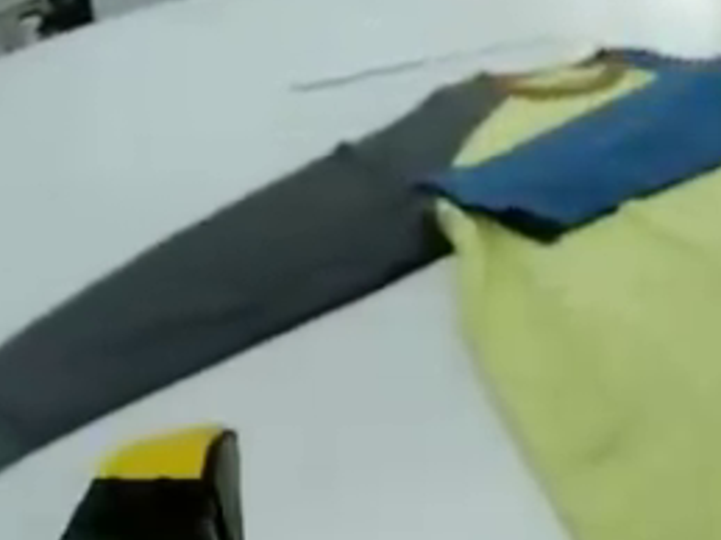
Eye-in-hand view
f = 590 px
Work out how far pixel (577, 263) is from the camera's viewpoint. about 0.267 m
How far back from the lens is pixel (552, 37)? about 0.529 m
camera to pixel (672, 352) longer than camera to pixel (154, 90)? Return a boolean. false
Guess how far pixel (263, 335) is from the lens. about 0.276 m
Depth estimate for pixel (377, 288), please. about 0.289 m
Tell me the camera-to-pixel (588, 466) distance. about 0.188 m
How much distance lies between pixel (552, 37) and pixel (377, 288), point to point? about 0.380 m
